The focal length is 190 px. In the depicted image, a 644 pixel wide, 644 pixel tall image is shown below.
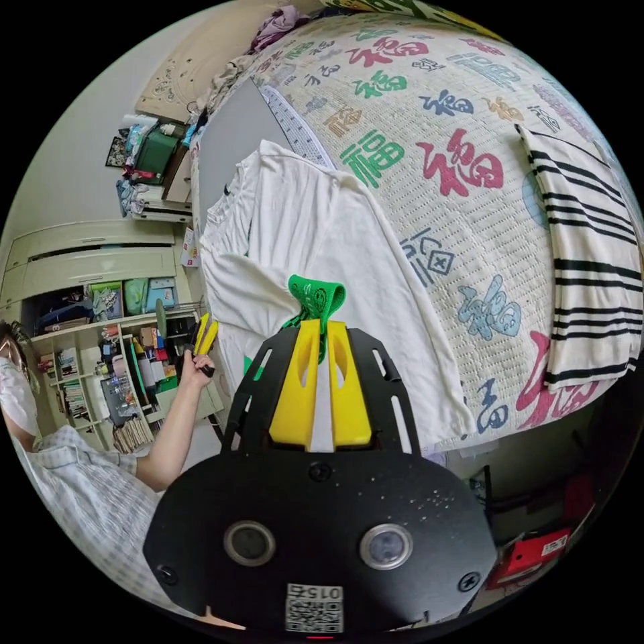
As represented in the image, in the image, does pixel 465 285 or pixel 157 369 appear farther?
pixel 157 369

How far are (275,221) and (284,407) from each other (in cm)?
44.3

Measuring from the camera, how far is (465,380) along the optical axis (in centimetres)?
23.0

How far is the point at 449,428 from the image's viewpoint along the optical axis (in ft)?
0.813

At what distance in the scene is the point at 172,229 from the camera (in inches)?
84.46

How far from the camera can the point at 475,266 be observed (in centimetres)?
20.7

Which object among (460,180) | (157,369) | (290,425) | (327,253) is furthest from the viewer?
(157,369)

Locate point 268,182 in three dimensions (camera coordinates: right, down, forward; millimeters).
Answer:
(-147, -372, 392)

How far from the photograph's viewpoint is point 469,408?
0.229 m

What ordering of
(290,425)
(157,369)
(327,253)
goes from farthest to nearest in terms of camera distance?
(157,369), (327,253), (290,425)

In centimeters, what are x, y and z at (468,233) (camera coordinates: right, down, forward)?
(20.3, -13.3, 20.2)

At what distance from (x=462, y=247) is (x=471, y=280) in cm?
4.8

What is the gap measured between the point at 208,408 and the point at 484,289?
291.7 cm

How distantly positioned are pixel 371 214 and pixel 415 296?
0.156 meters

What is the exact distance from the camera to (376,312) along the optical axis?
0.980 ft

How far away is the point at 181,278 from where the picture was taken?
7.453ft

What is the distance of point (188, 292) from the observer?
91.73 inches

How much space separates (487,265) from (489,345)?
11.0 centimetres

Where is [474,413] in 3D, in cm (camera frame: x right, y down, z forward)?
(23.5, 13.6, 22.4)

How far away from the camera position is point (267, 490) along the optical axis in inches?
1.53

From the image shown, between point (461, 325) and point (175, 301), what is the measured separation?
3.121m

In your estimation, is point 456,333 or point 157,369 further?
point 157,369

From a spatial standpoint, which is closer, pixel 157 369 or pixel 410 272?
pixel 410 272
